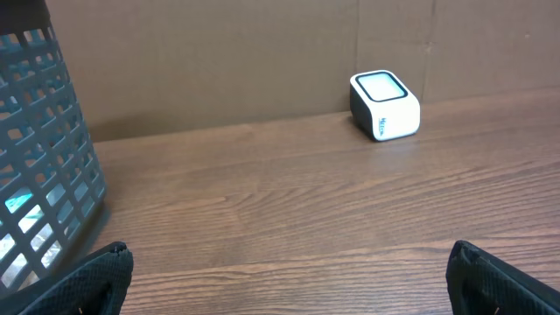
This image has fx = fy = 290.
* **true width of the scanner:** 115 mm
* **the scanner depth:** 474 mm
